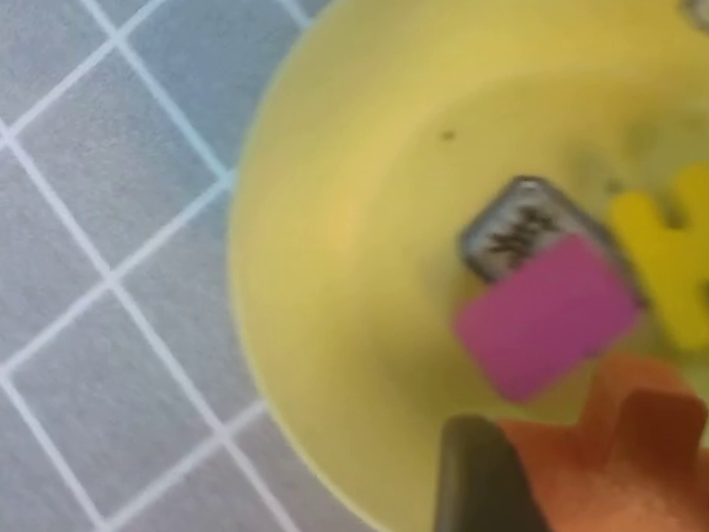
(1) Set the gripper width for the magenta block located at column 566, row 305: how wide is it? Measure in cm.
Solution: roughly 2.3 centimetres
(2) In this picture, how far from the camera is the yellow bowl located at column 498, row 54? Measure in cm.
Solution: roughly 20.8 centimetres
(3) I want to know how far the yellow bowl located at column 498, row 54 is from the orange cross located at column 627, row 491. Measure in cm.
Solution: roughly 11.7 centimetres
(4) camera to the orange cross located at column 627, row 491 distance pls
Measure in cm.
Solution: roughly 12.3 centimetres
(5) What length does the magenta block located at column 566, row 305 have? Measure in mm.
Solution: roughly 35 millimetres
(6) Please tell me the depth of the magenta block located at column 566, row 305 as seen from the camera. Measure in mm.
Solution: roughly 201 millimetres
